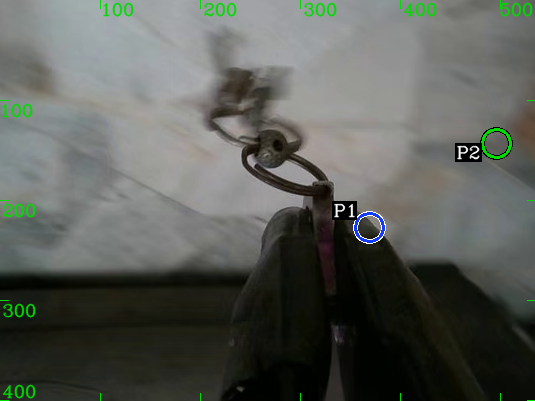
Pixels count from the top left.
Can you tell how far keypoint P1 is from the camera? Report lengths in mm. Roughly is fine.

80 millimeters

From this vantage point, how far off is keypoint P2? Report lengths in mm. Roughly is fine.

833 millimeters

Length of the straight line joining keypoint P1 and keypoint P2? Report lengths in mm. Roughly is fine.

940 millimeters

